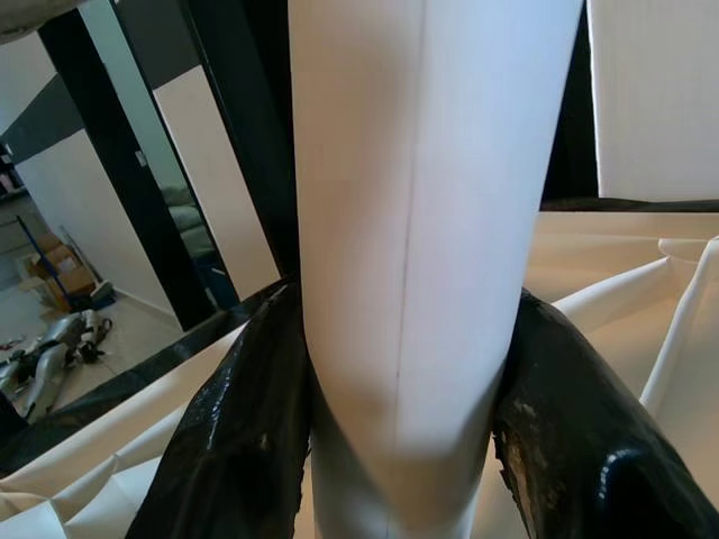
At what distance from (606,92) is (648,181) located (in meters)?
0.116

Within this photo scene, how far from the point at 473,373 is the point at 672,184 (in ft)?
1.856

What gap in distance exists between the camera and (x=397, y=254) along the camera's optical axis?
0.191ft

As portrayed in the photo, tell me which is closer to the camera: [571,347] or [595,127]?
[571,347]

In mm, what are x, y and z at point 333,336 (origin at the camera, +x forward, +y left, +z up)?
(65, 4, -11)

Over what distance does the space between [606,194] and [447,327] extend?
1.962ft

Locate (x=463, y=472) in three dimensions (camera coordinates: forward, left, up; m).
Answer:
(0.073, -0.017, -0.034)

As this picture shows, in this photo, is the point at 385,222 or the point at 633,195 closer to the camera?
the point at 385,222

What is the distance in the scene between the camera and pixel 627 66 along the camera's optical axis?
1.668ft

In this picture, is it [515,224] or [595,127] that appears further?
[595,127]

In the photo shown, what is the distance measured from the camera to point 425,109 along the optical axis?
0.054m

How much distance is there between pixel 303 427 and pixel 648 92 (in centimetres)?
58.3

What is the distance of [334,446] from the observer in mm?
73

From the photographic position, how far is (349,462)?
2.82 inches

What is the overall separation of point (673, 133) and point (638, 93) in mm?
58

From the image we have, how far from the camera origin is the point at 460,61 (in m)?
0.053

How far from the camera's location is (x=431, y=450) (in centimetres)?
6.8

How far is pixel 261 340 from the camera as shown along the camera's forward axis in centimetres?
6.7

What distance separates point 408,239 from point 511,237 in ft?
0.049

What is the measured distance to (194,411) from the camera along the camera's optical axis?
0.063 m

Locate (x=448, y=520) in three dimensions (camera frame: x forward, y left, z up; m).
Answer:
(0.076, -0.015, -0.044)
